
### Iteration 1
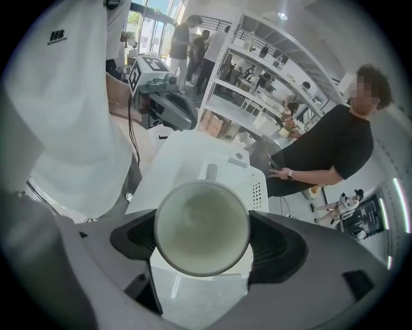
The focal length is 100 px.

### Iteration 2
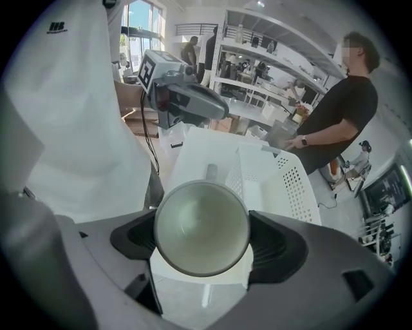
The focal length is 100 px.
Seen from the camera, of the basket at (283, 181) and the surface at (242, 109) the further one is the surface at (242, 109).
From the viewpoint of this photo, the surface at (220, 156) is 1.8 feet away.
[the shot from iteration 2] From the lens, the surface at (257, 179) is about 1.5 feet away.
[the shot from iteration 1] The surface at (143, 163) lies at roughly 4.2 feet from the camera.
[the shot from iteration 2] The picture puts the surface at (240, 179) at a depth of 0.8 feet.
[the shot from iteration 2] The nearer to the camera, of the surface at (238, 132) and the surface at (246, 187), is the surface at (246, 187).
